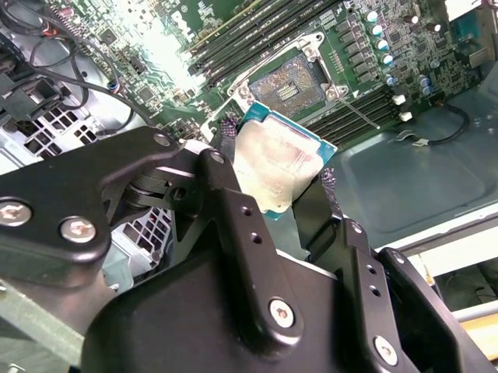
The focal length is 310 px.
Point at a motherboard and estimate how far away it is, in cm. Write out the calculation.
Location: (352, 69)
Endpoints: (119, 74), (478, 74)
Span in pixels = 478 - 119 = 359 px
Actual span: about 34.3 cm
Distance from the camera = focal length * actual span / span in pixels = 310 * 34.3 / 359 = 29.6 cm
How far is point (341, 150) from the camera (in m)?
0.34
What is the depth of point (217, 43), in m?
0.28
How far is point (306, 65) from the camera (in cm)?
28.6
